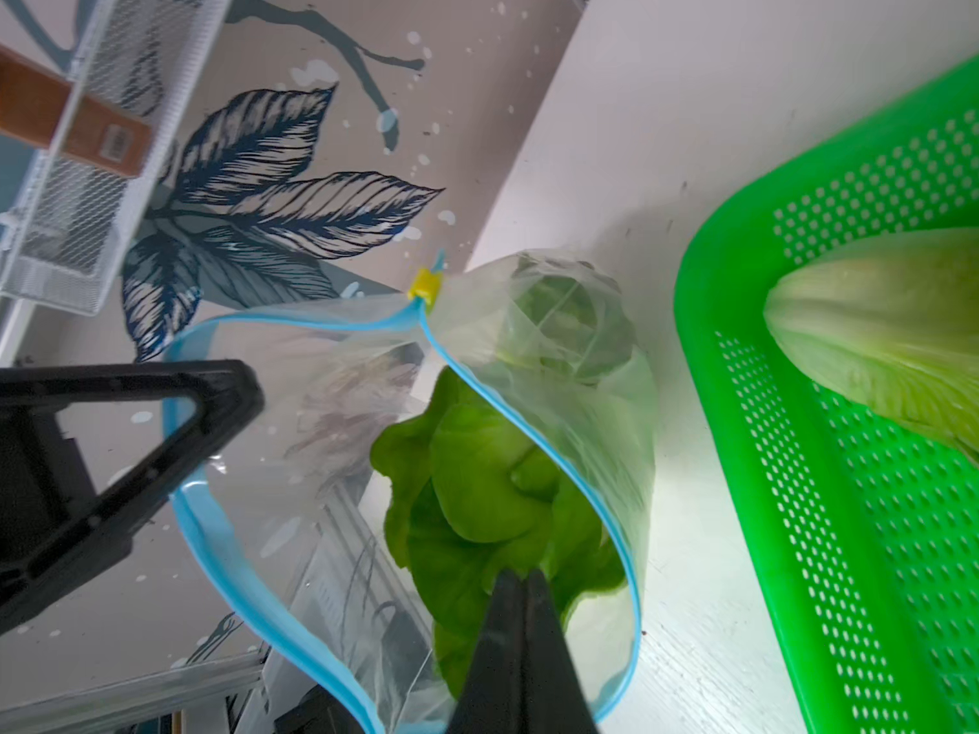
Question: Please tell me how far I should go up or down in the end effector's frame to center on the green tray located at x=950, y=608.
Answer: 0.135 m down

